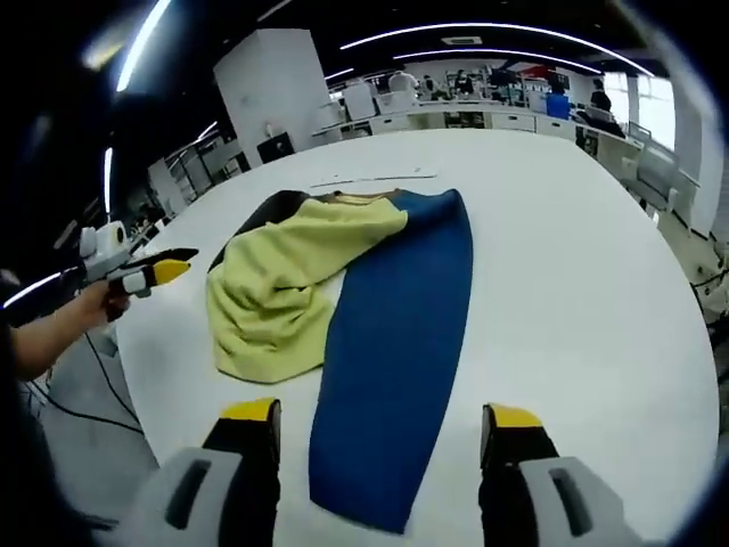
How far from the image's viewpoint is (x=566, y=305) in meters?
0.159

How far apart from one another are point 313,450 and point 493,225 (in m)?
0.289

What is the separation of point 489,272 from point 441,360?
101 mm

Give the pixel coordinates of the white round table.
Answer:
(592,284)

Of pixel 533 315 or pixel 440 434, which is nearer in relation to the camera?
pixel 440 434

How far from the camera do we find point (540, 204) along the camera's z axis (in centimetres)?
27.3

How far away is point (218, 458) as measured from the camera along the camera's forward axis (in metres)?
0.052

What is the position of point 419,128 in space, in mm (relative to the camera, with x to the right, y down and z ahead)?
(450, -1721, 2061)

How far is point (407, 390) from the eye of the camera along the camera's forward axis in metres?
0.149

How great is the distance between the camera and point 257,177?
0.916m

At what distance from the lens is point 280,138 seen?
6.932ft

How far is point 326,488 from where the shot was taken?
10.9 centimetres

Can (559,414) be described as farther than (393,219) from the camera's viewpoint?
No

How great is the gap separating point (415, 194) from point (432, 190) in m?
0.034

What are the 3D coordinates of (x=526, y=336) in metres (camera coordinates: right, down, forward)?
(0.113, 0.033, 0.154)

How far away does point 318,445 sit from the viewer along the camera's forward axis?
13.1cm

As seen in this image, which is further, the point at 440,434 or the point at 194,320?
the point at 194,320

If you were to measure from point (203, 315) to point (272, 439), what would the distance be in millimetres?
273
